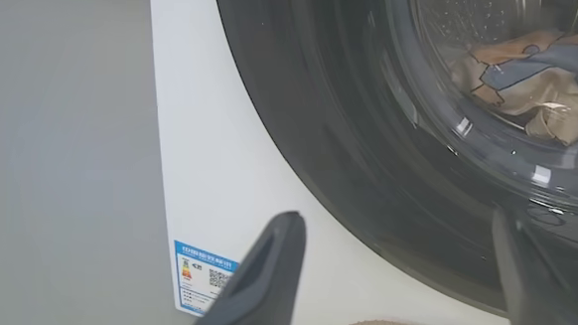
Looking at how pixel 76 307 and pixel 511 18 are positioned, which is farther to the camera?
pixel 76 307

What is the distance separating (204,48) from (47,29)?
2.331 feet

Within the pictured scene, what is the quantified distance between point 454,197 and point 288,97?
12.8 centimetres

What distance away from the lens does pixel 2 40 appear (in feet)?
2.950

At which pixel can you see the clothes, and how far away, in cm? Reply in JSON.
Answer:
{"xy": [537, 86], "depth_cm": 34.3}

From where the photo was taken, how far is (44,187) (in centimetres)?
69.8

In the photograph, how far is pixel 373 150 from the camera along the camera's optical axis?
0.308m

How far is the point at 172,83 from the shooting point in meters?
0.372

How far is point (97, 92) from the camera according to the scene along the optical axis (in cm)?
82.6

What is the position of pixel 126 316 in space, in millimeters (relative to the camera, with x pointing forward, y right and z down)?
(566, -163, 160)

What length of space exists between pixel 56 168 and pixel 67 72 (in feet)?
0.664

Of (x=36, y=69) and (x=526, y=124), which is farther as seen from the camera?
(x=36, y=69)

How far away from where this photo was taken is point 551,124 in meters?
0.356

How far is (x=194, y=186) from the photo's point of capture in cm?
42.6

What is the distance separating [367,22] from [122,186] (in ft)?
1.645

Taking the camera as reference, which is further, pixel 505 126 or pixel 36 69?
pixel 36 69

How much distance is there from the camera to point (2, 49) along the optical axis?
0.879 m

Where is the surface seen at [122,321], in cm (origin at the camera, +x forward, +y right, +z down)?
(56.1, -16.5, 16.4)
